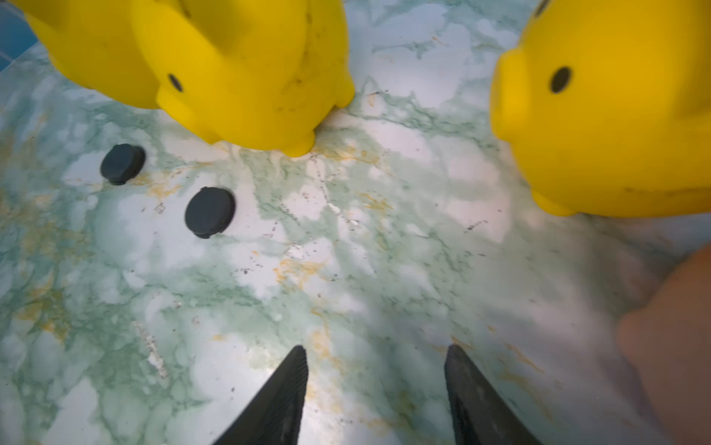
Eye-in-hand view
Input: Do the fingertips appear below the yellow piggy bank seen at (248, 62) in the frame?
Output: yes
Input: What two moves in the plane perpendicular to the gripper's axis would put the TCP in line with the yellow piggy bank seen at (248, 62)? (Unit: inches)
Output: 2 in left and 4 in up
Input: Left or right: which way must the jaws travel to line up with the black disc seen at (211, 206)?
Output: left
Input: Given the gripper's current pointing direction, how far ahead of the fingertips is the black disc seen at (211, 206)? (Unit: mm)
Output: 98 mm
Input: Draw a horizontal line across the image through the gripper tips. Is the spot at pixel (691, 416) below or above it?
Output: below
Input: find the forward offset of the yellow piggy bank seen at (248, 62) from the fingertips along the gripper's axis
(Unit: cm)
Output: 7 cm
